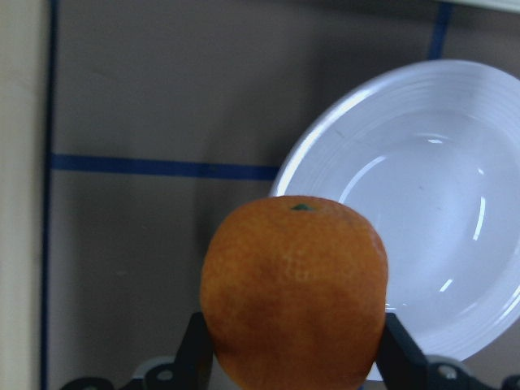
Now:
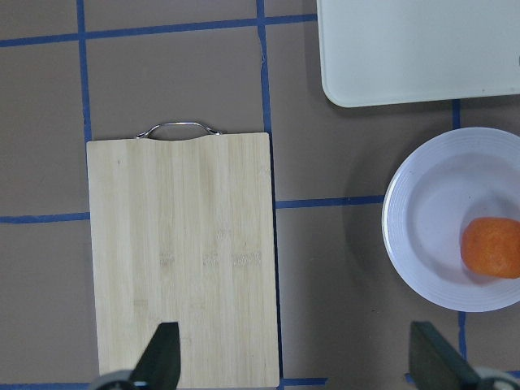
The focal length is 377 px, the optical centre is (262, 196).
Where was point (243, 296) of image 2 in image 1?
[8, 339]
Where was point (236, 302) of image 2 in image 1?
out of view
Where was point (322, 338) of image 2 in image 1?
out of view
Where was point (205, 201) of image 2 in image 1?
out of view
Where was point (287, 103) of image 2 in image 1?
out of view
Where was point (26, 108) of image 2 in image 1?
out of view
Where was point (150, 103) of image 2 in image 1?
out of view
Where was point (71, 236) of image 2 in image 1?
out of view
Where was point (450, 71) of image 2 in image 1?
out of view
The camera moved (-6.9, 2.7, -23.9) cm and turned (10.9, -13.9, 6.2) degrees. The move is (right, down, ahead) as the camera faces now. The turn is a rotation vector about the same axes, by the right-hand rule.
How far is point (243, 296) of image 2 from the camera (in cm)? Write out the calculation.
Same point in image 1: (8, 339)
Lens distortion: small
Without the rotation = (8, 339) rotated by (-10.9, 13.9, -6.2) degrees = (127, 427)
Disparity in y = 427 - 296 = 131 px
Pixels from centre = 427 - 196 = 231 px
Depth = (focal length × move down - pixels from centre × move ahead) / disparity = (377 × 2.7 - 231 × (-23.9)) / 131 = (1017.9 - (-5520.9)) / 131 = 6538.8 / 131 = 49.9 cm
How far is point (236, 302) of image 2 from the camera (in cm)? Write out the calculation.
Same point in image 1: out of view, so can't triangulate
Depth ≈ 49.8 cm
